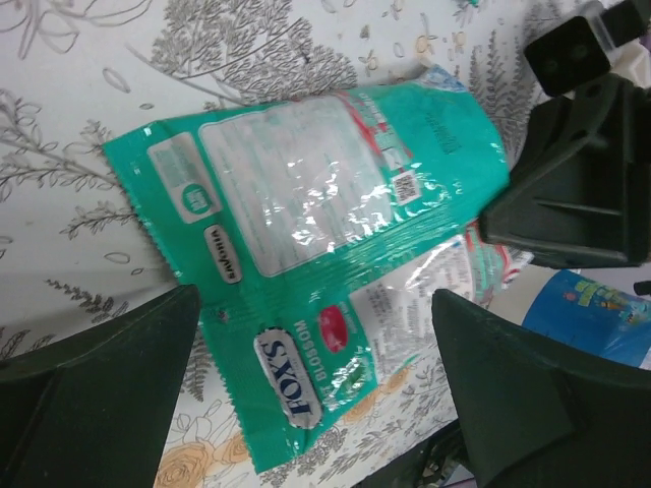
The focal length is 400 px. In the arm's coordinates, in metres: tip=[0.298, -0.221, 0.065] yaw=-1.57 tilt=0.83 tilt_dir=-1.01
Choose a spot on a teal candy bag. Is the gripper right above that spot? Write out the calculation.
Teal candy bag: at (312, 216)
Spot straight below the gripper: (313, 295)
Error right in the picture ≈ 0.006 m
Error up in the picture ≈ 0.028 m
Picture right, in the arm's axes = (cos(yaw), sin(yaw)) = (cos(-1.57), sin(-1.57)) = (0.001, -1.000)
Picture up, in the arm's axes = (-sin(yaw), cos(yaw)) = (1.000, 0.001)
Move = error right × picture right + error up × picture up = 0.006 × (0.001, -1.000) + 0.028 × (1.000, 0.001) = (0.028, -0.006) m
New position = tip + move = (0.298, -0.221) + (0.028, -0.006) = (0.326, -0.227) m
Length of the move = √(0.028² + (-0.006)²) = 0.029 m
Lined up (within 0.02 m)? 0.029 ≥ 0.02, so no
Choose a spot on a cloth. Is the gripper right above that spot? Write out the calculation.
Cloth: at (96, 68)
Spot straight below the gripper: (313, 295)
Error right in the picture ≈ -0.046 m
Error up in the picture ≈ 0.078 m
Picture right, in the arm's axes = (cos(yaw), sin(yaw)) = (cos(-1.57), sin(-1.57)) = (0.001, -1.000)
Picture up, in the arm's axes = (-sin(yaw), cos(yaw)) = (1.000, 0.001)
Move = error right × picture right + error up × picture up = -0.046 × (0.001, -1.000) + 0.078 × (1.000, 0.001) = (0.078, 0.046) m
New position = tip + move = (0.298, -0.221) + (0.078, 0.046) = (0.376, -0.175) m
Length of the move = √(0.078² + 0.046²) = 0.091 m
Lined up (within 0.02 m)? 0.091 ≥ 0.02, so no
